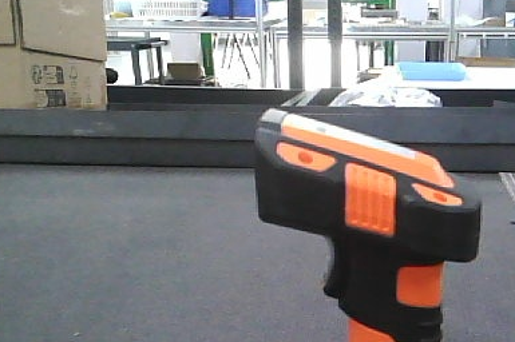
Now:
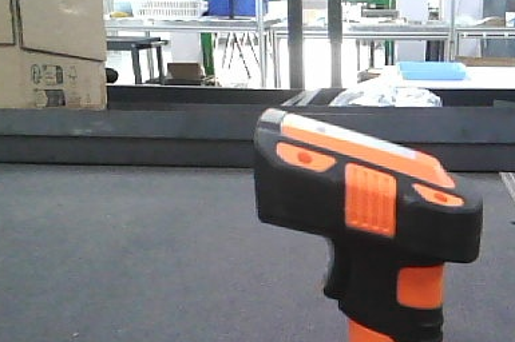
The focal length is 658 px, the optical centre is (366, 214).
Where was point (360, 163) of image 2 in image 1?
[360, 163]
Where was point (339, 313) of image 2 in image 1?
[339, 312]
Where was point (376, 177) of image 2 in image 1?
[376, 176]
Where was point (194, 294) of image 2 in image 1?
[195, 294]
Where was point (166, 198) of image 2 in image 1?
[166, 198]
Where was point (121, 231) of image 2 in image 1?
[121, 231]
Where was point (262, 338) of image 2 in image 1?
[263, 337]
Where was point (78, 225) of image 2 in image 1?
[79, 225]
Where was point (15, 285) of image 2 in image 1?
[16, 284]
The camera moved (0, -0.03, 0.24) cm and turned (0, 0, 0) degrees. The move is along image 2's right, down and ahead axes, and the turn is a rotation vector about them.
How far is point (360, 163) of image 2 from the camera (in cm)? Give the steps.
In image 1: (360, 163)
Lens distortion: small
Without the rotation = (360, 163) rotated by (0, 0, 0) degrees = (360, 163)
Disparity in x = 360 − 360 = 0 px, too small to triangulate
Estimated depth ≈ 26.7 cm
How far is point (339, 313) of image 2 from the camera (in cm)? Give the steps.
In image 1: (339, 312)
Lens distortion: small
Without the rotation = (339, 312) rotated by (0, 0, 0) degrees = (339, 312)
Disparity in y = 312 − 313 = -1 px, too small to triangulate
Estimated depth ≈ 51.0 cm
